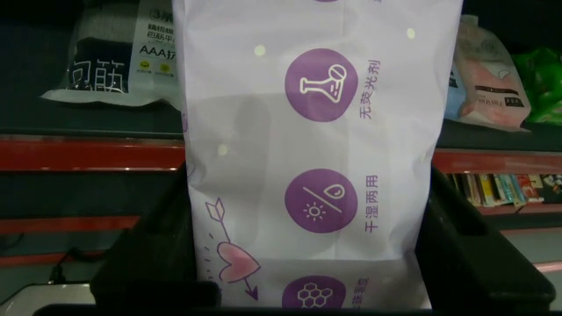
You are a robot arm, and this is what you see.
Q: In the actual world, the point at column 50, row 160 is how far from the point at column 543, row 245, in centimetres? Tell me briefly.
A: roughly 177.1cm
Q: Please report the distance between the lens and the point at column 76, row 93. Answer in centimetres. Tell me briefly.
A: I'd say 28.0cm.
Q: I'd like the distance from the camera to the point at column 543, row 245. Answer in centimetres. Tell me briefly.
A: Approximately 127.0cm.
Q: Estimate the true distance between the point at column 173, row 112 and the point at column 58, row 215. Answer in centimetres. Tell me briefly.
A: Around 51.1cm.
